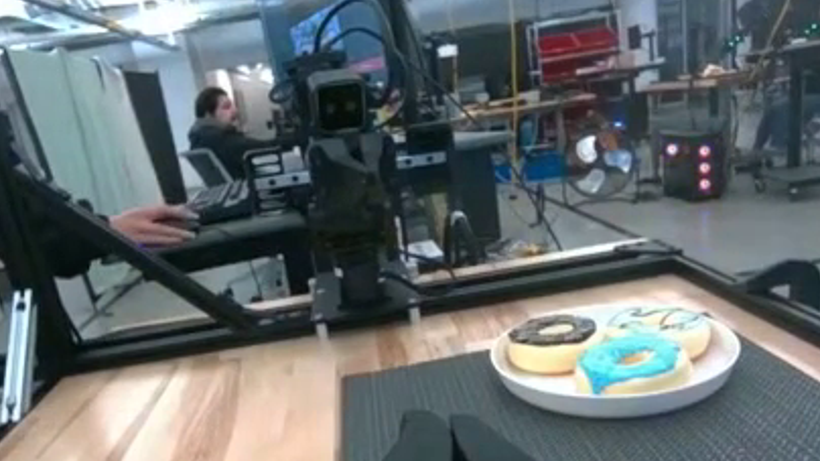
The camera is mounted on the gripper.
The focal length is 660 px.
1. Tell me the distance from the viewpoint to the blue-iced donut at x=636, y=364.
~19.0 inches
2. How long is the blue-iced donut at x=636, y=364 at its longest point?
~3.2 inches
